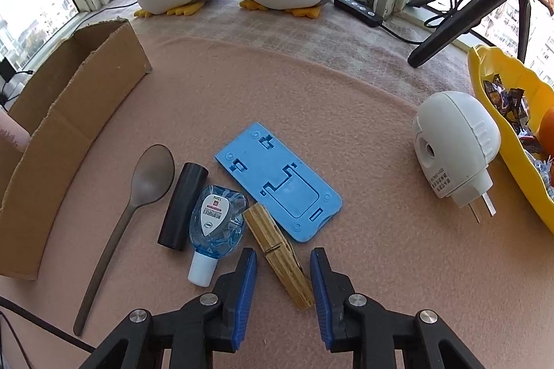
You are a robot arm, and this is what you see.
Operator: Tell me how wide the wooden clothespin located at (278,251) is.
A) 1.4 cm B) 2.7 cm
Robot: A)
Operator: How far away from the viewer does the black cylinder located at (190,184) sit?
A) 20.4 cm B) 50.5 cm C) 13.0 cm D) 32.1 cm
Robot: C)
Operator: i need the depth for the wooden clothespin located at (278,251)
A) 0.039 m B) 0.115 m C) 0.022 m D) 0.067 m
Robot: B)
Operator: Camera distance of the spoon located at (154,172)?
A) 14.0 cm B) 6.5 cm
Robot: A)
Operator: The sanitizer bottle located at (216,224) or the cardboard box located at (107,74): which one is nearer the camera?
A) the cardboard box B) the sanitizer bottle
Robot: B)
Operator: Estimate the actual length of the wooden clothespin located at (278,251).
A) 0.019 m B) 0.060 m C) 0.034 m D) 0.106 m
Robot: B)
